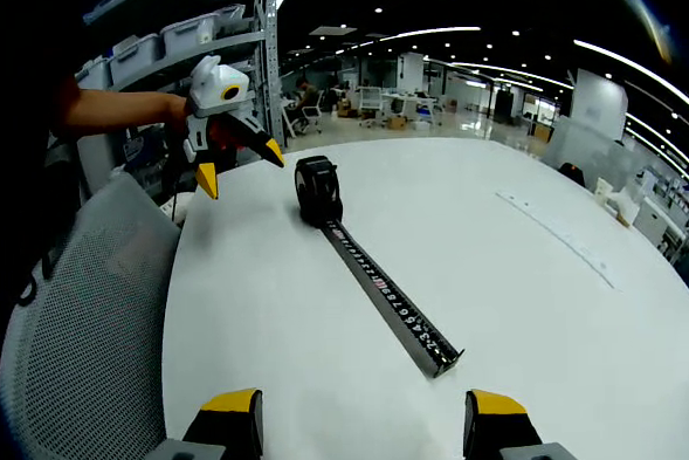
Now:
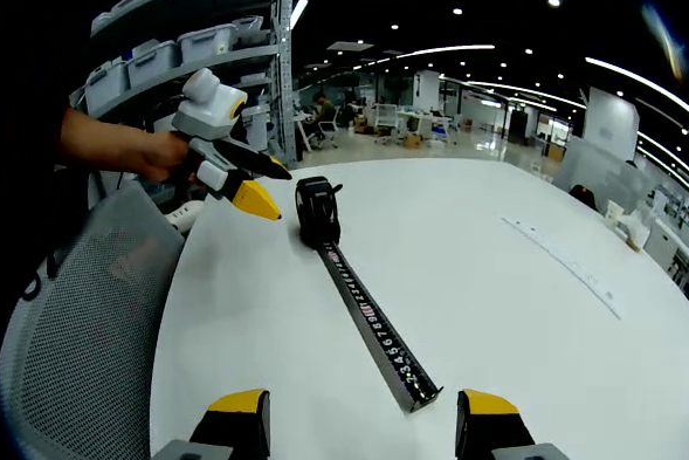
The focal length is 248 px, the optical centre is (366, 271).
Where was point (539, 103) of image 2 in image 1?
[525, 83]
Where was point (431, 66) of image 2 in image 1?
[415, 48]
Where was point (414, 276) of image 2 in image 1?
[420, 250]
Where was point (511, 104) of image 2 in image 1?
[497, 85]
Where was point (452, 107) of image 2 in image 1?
[436, 88]
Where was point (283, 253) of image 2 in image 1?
[286, 233]
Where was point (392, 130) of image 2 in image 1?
[376, 112]
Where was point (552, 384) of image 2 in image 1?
[559, 348]
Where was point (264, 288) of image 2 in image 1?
[271, 269]
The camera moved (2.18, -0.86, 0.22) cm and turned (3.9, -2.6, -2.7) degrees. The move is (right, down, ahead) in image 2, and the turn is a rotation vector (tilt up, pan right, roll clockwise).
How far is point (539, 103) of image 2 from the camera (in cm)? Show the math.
Match in image 1: (525, 83)
Lens distortion: too large to triangulate
Estimated depth ≈ 383.8 cm
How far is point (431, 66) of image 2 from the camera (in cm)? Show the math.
Match in image 1: (415, 48)
Lens distortion: too large to triangulate
Estimated depth ≈ 436.1 cm
